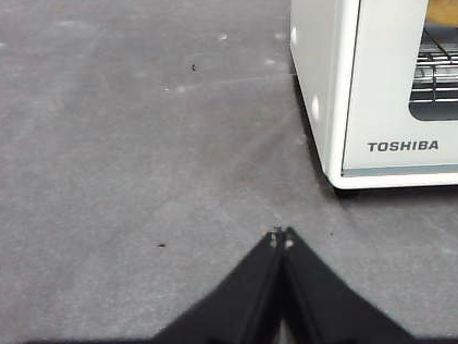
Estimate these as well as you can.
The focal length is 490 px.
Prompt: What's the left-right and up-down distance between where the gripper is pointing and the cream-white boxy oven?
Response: right: 5.8cm and up: 5.2cm

